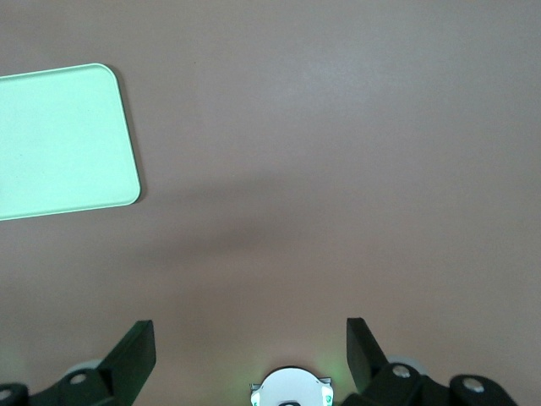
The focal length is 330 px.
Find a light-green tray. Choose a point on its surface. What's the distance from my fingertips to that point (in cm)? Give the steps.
Where the fingertips would meet: at (251, 323), depth ≈ 16.4 cm
Light-green tray: at (66, 154), depth ≈ 63.0 cm
Forward = object depth - fingertip depth = 63.0 - 16.4 = 46.6 cm
Right of the fingertips ≈ -39.0 cm
Down from the fingertips ≈ -15.7 cm
Total distance = √(forward² + right² + down²) = √(46.6² + (-39.0)² + (-15.7)²) = 62.8 cm
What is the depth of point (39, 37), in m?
0.587
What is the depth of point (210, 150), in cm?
62.3
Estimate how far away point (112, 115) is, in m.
0.612
